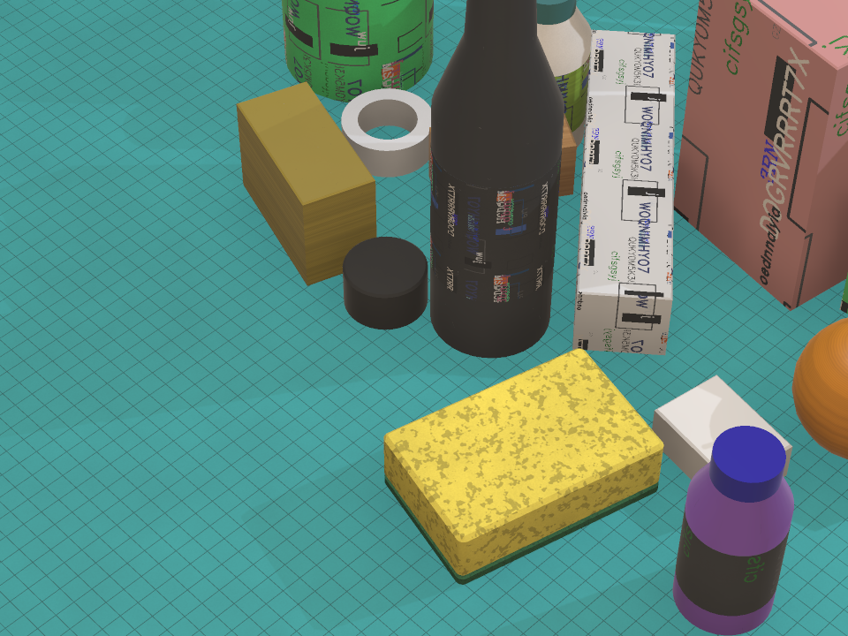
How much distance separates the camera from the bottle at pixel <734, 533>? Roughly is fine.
85 cm.
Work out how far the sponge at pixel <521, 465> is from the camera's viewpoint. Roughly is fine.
92 cm.
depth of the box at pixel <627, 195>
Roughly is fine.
103 cm.
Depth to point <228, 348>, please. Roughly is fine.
101 cm.
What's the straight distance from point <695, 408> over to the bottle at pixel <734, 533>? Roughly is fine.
12 cm.
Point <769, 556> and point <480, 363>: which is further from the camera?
Point <480, 363>.
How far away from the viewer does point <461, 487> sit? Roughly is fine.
91 cm.
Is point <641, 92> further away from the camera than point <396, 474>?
Yes.
